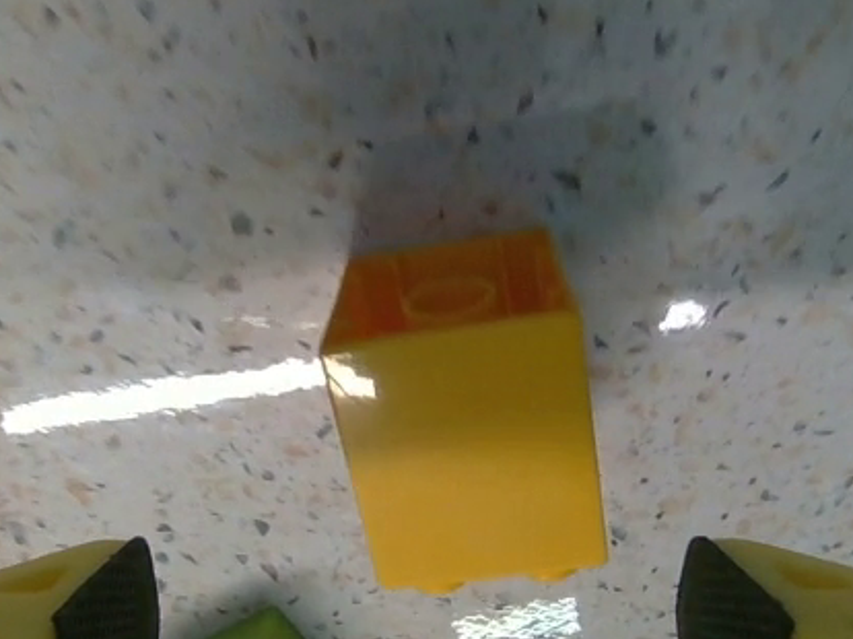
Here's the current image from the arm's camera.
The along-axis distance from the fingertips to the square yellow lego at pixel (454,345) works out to 15 mm.
